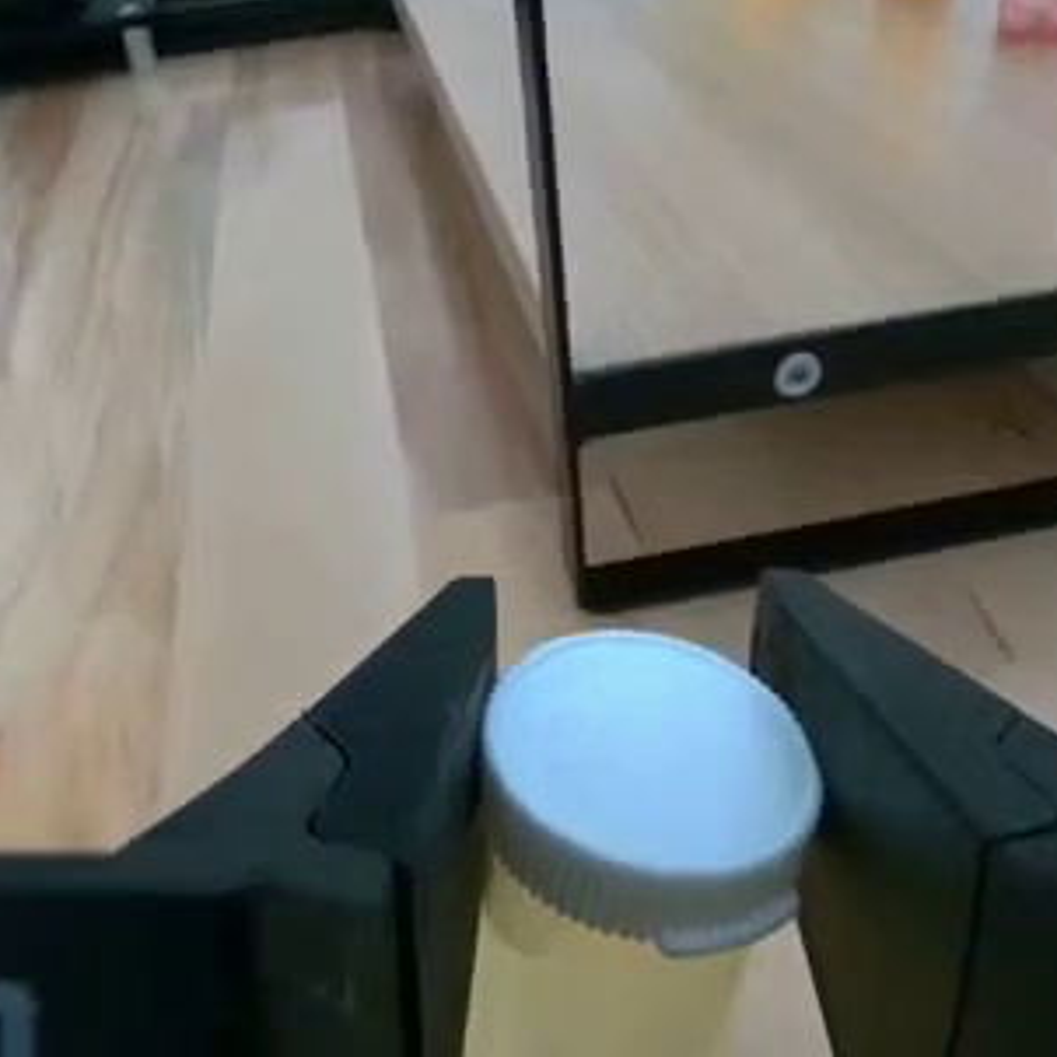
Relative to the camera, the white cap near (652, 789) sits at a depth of 82 mm.
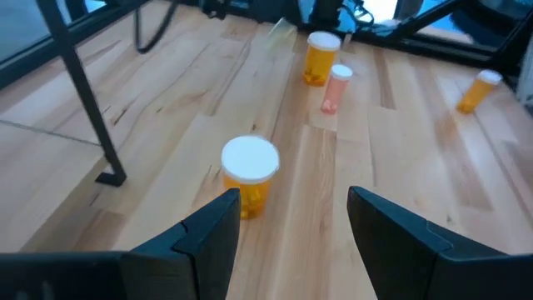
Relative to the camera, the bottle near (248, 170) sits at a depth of 201 mm.
